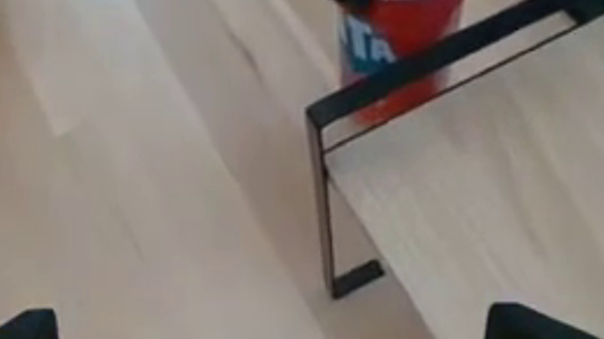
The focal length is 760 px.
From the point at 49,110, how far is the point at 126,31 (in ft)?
0.268

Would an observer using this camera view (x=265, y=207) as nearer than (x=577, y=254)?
No

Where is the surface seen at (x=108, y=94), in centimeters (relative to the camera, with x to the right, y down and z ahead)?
(-13.5, -5.2, 51.7)

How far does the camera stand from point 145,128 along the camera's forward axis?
50.0cm

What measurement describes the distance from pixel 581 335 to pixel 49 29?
52.3 centimetres

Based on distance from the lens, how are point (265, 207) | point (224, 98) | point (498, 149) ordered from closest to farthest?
point (498, 149) < point (265, 207) < point (224, 98)

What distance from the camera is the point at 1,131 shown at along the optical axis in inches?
20.06

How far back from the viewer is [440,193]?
0.978 ft

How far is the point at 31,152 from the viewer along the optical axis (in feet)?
1.634

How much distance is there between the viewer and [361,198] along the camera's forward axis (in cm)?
30.0

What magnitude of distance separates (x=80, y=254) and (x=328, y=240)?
0.178m

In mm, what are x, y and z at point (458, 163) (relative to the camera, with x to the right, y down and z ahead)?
(60, -2, 304)

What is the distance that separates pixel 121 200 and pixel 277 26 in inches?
6.46

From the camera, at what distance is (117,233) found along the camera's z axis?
0.462 metres

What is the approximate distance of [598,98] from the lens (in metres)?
0.315

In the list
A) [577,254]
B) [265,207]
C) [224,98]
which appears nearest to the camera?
[577,254]

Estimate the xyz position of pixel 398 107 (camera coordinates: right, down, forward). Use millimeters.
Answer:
(39, -25, 328)

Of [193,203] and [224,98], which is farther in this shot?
[224,98]

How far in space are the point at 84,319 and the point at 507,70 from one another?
27.1cm

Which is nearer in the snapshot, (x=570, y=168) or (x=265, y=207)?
(x=570, y=168)

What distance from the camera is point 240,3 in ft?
1.799

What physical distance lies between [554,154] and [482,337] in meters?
0.080

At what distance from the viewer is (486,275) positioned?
0.921ft
